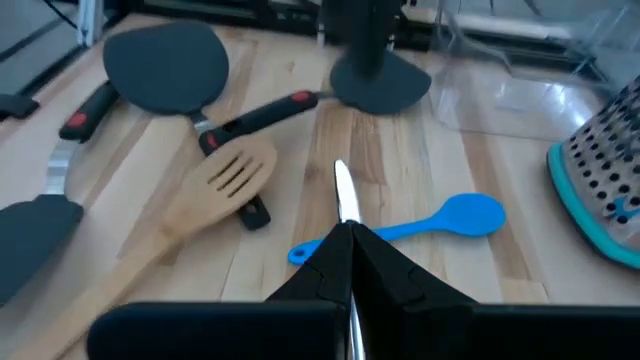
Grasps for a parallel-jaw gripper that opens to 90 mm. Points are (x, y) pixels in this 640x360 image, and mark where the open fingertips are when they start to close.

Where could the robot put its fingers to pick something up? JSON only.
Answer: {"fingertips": [[437, 200], [477, 250]]}

